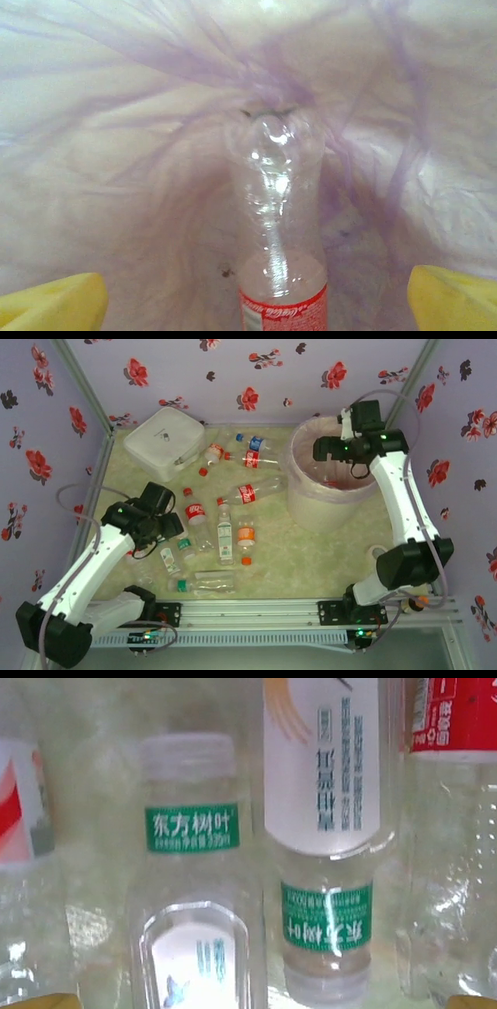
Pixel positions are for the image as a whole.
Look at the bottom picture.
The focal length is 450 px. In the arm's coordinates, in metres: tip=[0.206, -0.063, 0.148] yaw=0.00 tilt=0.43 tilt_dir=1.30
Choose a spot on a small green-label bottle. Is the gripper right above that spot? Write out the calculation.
Small green-label bottle: pixel (193, 999)
Spot straight below the gripper: (236, 898)
Gap right in the image ≈ -0.018 m
Gap up in the image ≈ -0.038 m
Image right, in the arm's axes = (cos(yaw), sin(yaw)) = (cos(0.00), sin(0.00)) = (1.000, 0.000)
Image up, in the arm's axes = (-sin(yaw), cos(yaw)) = (0.000, 1.000)
Move = gap right × image right + gap up × image up = -0.018 × (1.000, 0.000) + (-0.038) × (0.000, 1.000) = (-0.018, -0.038) m
New position = tip + move = (0.206, -0.063) + (-0.018, -0.038) = (0.188, -0.101) m
Length of the move = √((-0.018)² + (-0.038)²) = 0.042 m
Lined up (within 0.02 m)? 0.042 ≥ 0.02, so no
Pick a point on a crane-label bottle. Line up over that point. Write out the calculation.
Crane-label bottle: pixel (323, 780)
Spot straight below the gripper: (236, 898)
Gap right in the image ≈ 0.030 m
Gap up in the image ≈ 0.047 m
Image right, in the arm's axes = (cos(yaw), sin(yaw)) = (cos(0.00), sin(0.00)) = (1.000, 0.000)
Image up, in the arm's axes = (-sin(yaw), cos(yaw)) = (0.000, 1.000)
Move = gap right × image right + gap up × image up = 0.030 × (1.000, 0.000) + 0.047 × (0.000, 1.000) = (0.030, 0.047) m
New position = tip + move = (0.206, -0.063) + (0.030, 0.047) = (0.236, -0.016) m
Length of the move = √(0.030² + 0.047²) = 0.056 m
Lined up before moving (within 0.02 m)? 0.056 ≥ 0.02, so no
